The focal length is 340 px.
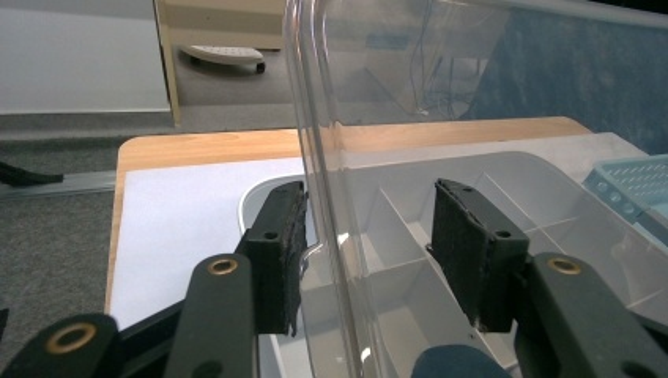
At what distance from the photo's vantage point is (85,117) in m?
1.20

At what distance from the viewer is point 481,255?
0.249 ft

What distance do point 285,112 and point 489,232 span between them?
155.1 cm

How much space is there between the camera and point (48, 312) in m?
0.79

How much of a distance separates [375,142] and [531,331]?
12.5cm

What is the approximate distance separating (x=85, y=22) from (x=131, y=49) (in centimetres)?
13.2

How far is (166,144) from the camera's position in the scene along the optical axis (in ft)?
1.28

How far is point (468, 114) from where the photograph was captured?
187mm

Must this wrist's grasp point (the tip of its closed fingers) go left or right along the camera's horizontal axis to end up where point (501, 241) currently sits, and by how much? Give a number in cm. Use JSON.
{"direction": "right", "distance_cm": 2.5}

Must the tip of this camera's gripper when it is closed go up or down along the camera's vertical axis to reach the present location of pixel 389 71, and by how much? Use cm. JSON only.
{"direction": "up", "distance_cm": 6.6}

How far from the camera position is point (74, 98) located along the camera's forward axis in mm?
1145

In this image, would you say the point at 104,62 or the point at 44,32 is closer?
the point at 44,32

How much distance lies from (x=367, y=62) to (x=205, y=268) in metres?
0.14

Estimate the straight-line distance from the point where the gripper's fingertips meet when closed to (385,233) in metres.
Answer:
0.07

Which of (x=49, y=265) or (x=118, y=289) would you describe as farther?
(x=49, y=265)

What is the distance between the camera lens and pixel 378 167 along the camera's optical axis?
17.9 cm

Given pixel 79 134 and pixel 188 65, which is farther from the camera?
pixel 188 65

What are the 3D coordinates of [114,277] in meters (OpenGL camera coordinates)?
(-0.160, -0.066, -0.247)

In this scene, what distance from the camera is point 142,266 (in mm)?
258

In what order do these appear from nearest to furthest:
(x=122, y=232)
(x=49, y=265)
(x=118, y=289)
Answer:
(x=118, y=289), (x=122, y=232), (x=49, y=265)

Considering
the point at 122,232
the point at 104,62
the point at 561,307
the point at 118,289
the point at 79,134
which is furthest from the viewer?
the point at 79,134

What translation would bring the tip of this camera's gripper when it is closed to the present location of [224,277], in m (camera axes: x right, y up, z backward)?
(-0.031, -0.010, 0.049)

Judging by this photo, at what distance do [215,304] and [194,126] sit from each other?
56.38 inches

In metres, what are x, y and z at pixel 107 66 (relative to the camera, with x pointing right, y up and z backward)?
(-0.747, 0.402, -1.121)

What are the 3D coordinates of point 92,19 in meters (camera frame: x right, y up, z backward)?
(-0.726, 0.508, -1.018)

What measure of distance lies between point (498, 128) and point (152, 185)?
0.965 ft

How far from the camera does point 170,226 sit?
29.0cm
